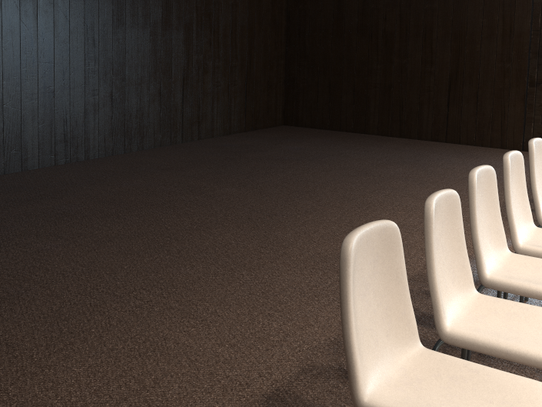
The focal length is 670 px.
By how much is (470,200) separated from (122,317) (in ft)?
6.06

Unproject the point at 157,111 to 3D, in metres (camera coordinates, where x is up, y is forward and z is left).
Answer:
(1.19, 8.63, 1.46)

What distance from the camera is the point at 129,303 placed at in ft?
12.3

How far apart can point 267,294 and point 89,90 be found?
4.57m

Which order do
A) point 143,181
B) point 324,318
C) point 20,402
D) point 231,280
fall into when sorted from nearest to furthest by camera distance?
point 20,402, point 324,318, point 231,280, point 143,181

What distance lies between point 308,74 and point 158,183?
4924 millimetres

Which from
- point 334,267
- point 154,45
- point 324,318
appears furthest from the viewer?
point 154,45

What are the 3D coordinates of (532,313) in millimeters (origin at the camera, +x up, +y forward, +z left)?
(-399, 2574, -963)

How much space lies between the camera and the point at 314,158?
8.32 m

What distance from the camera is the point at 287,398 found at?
9.42ft

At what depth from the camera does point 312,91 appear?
429 inches

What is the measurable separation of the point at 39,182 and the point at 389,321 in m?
5.12

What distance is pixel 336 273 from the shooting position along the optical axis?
4.32 metres

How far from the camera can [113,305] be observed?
3.72 meters

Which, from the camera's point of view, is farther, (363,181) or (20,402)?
(363,181)

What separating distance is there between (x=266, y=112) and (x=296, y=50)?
1.17 metres

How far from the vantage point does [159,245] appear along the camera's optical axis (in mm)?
4749

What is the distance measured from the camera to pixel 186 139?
30.2ft

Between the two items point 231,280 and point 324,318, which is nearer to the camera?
point 324,318

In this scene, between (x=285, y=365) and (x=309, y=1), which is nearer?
(x=285, y=365)

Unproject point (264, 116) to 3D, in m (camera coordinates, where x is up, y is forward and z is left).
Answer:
(1.40, 10.76, 0.11)

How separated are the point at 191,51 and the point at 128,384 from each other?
263 inches

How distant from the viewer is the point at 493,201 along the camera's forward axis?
3193mm
